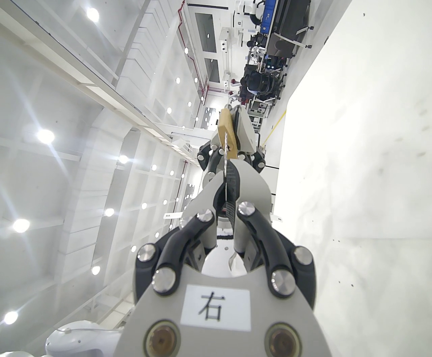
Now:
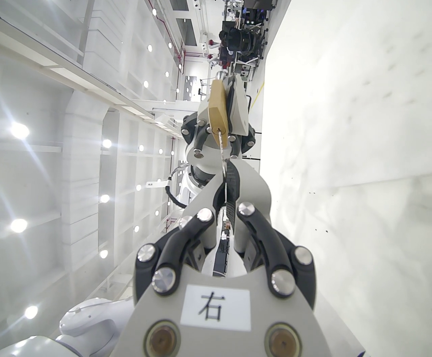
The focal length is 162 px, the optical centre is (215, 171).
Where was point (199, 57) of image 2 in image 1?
[221, 93]
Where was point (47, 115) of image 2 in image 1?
[74, 125]
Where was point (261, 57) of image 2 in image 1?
[278, 98]
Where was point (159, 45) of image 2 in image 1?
[186, 78]
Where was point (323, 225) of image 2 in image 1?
[348, 278]
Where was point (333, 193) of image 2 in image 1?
[361, 244]
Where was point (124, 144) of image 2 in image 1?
[138, 162]
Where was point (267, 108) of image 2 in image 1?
[286, 147]
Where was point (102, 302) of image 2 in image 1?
[94, 328]
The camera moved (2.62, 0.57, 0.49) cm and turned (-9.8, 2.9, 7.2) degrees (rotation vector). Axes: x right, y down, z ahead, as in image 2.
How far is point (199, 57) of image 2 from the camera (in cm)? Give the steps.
Same point in image 1: (221, 93)
Lens distortion: small
With the camera's turn undone = (221, 93) rotated by (9.8, -2.9, -7.2) degrees = (200, 56)
Shift in x = 200 - 199 = 1 px, too small to triangulate
Estimated depth ≈ 583.2 cm
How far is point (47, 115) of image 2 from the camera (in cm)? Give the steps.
Same point in image 1: (74, 125)
Lens distortion: too large to triangulate
Estimated depth ≈ 258.0 cm
